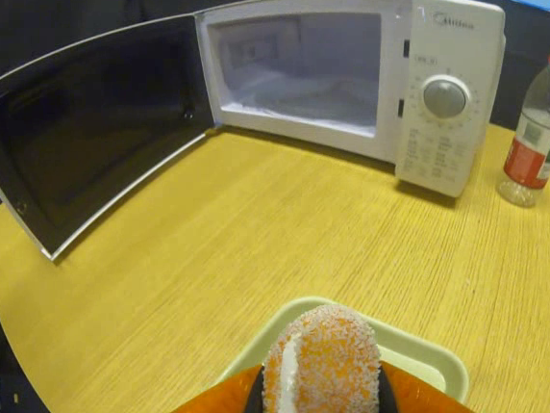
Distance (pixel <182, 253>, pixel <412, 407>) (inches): 10
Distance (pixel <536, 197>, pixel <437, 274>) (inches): 8
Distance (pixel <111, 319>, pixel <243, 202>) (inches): 8
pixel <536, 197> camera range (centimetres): 28
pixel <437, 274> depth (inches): 9
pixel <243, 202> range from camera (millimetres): 347
